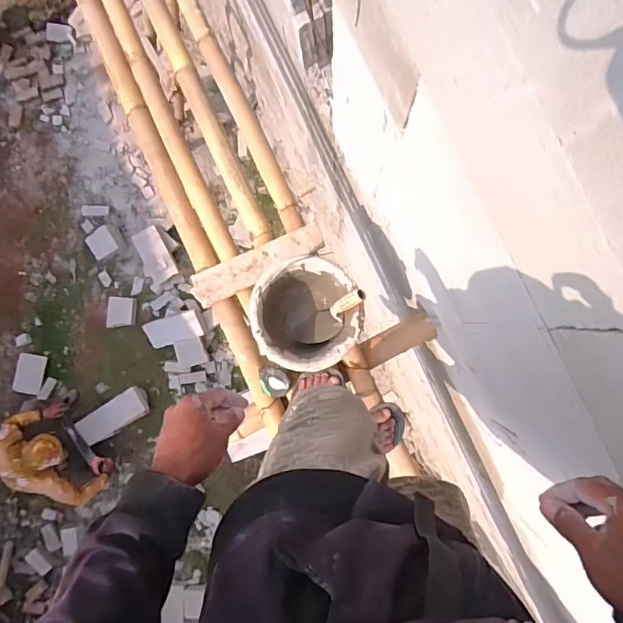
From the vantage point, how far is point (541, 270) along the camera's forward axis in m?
0.510

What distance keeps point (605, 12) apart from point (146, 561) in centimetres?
48.0

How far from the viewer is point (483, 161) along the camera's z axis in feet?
1.749

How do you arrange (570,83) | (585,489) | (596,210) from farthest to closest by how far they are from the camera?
1. (585,489)
2. (596,210)
3. (570,83)

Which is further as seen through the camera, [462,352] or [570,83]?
[462,352]

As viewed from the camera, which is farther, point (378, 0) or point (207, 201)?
point (207, 201)

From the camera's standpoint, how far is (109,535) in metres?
0.380

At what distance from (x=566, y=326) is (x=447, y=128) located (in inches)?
10.39

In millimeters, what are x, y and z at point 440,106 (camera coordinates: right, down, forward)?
(150, -239, 568)

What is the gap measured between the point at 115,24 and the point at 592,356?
4.569 feet

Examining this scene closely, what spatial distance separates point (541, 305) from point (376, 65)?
0.432 meters

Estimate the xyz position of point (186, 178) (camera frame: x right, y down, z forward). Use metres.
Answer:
(-0.324, -0.343, 1.258)

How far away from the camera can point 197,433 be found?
0.457m

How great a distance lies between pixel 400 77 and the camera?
651 millimetres

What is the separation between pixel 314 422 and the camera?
715mm

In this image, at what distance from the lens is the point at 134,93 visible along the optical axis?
4.172 feet

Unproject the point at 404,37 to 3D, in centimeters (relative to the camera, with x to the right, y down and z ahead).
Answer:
(11.0, -32.5, 57.6)

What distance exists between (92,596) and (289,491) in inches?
6.95

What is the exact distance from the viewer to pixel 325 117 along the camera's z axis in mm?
1408

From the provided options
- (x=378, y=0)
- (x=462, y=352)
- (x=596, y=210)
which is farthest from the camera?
(x=462, y=352)

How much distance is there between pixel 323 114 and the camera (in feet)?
4.615

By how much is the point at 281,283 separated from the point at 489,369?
0.513 metres
